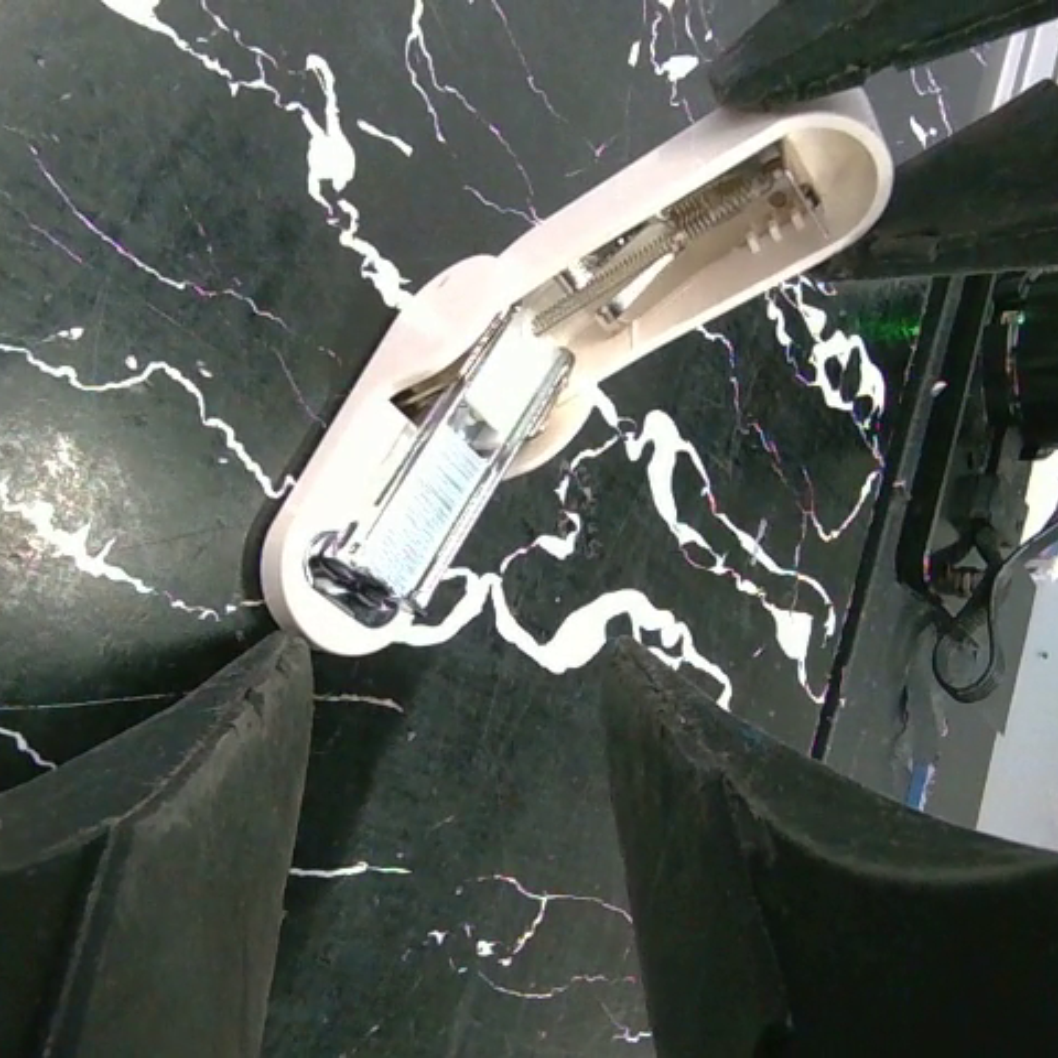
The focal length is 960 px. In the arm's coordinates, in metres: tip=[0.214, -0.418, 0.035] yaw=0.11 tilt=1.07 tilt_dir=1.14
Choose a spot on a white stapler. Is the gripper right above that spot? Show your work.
White stapler: pixel (759, 192)
Spot straight below the gripper: (389, 641)
Offset right in the image ≈ 0.021 m
Offset up in the image ≈ 0.067 m
Image right, in the arm's axes = (cos(yaw), sin(yaw)) = (cos(0.11), sin(0.11)) = (0.994, 0.110)
Image up, in the arm's axes = (-sin(yaw), cos(yaw)) = (-0.110, 0.994)
Move = offset right × image right + offset up × image up = 0.021 × (0.994, 0.110) + 0.067 × (-0.110, 0.994) = (0.014, 0.069) m
New position = tip + move = (0.214, -0.418) + (0.014, 0.069) = (0.228, -0.349) m
Length of the move = √(0.014² + 0.069²) = 0.070 m
Lined up (within 0.02 m)? 0.070 ≥ 0.02, so no
